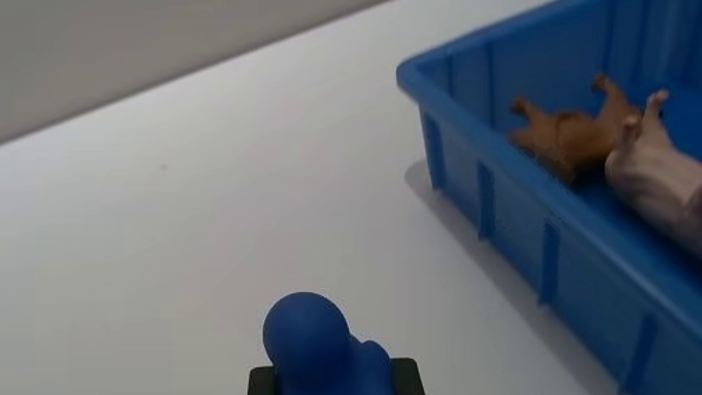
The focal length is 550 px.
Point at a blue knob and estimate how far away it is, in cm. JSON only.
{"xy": [324, 387], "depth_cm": 16.2}
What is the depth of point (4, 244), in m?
0.35
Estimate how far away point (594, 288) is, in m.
0.18
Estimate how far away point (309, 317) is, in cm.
15.9
